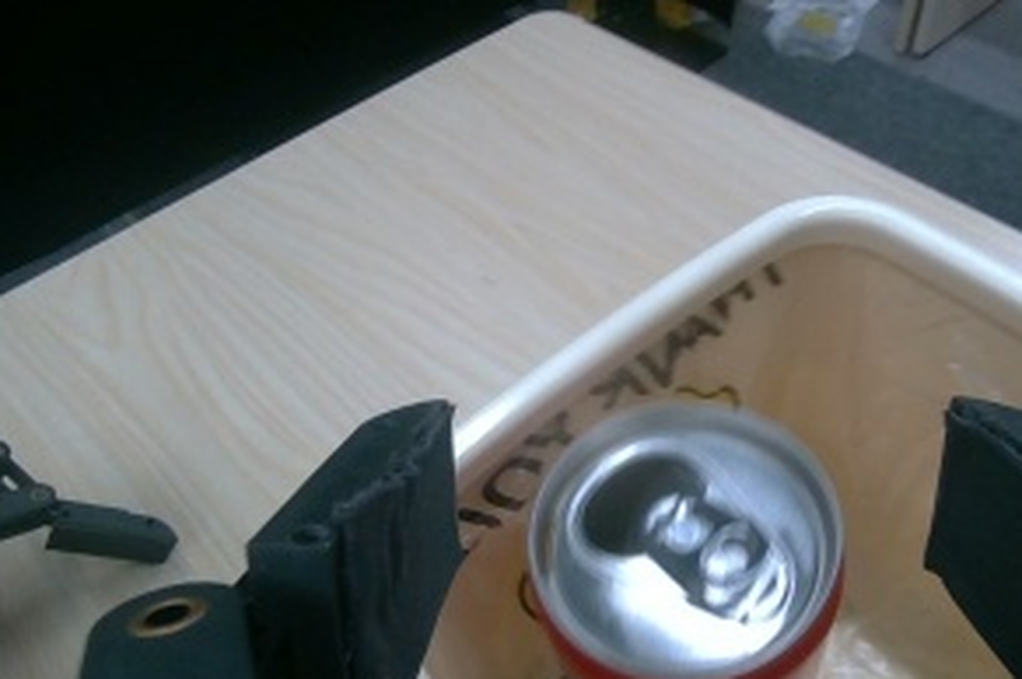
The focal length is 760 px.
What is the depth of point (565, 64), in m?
0.491
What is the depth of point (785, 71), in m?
1.555
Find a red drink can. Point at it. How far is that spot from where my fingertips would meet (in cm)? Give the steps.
Where the fingertips would meet: at (685, 436), depth ~ 11.2 cm
Red drink can: at (684, 533), depth ~ 13.4 cm
Forward = object depth - fingertip depth = 13.4 - 11.2 = 2.2 cm
Right of the fingertips ~ 0.2 cm
Down from the fingertips ~ 1.8 cm
Straight-line distance = sqrt(forward**2 + right**2 + down**2) = sqrt(2.2**2 + 0.2**2 + 1.8**2) = 2.8 cm
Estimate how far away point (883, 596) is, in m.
0.264
